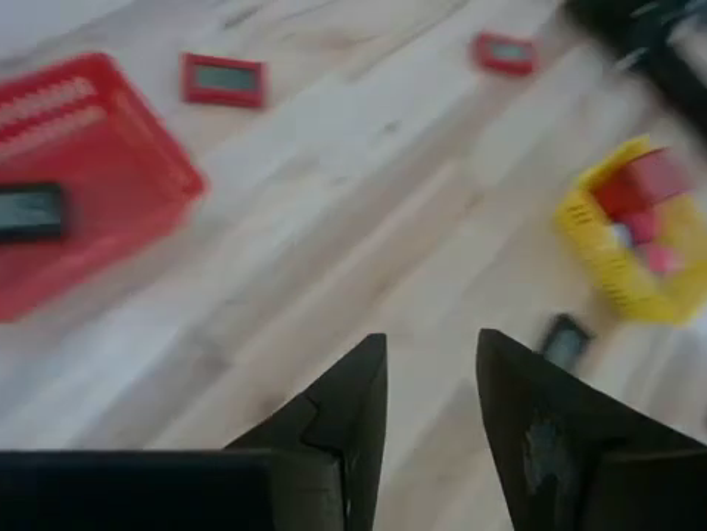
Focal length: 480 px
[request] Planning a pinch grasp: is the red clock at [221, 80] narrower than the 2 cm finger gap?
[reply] no
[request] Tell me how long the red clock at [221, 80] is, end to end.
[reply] approximately 6.1 cm
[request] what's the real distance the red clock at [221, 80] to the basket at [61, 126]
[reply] approximately 11.7 cm
